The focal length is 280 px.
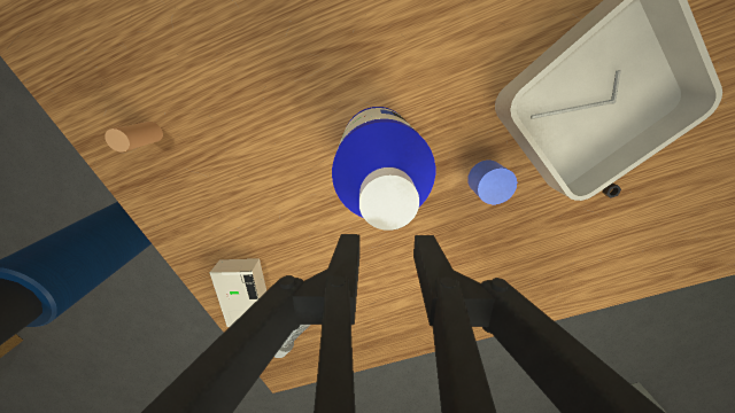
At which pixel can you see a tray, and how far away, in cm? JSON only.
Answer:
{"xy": [642, 108], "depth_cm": 26.2}

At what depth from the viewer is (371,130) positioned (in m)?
0.166

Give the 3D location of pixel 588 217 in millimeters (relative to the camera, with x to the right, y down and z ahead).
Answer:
(244, 12, 312)

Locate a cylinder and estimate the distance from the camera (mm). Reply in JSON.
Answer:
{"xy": [492, 181], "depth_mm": 263}

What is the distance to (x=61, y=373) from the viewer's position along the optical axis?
161.0cm

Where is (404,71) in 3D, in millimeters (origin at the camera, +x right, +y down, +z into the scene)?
(33, -120, 250)

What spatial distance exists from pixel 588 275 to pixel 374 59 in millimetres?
354

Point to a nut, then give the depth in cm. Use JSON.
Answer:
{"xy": [613, 192], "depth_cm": 29.6}

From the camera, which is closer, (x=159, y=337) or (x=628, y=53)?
(x=628, y=53)

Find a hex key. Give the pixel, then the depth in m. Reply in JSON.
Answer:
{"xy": [586, 106], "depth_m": 0.257}

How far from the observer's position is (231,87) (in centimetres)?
25.4

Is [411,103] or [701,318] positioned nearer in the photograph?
[411,103]

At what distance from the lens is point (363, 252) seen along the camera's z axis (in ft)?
1.077

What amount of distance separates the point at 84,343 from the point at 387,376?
166.3 centimetres

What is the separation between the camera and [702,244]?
1.076ft

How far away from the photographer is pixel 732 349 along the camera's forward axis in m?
1.578

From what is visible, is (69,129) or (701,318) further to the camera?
(701,318)

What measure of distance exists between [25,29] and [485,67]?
0.389 metres

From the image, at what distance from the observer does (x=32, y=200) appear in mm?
1169

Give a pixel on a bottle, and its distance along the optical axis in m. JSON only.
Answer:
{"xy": [384, 152], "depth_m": 0.156}

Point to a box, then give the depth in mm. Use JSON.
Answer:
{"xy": [237, 286], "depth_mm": 315}

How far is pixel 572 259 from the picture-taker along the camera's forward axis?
33.5 cm

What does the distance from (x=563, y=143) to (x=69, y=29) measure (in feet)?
1.472
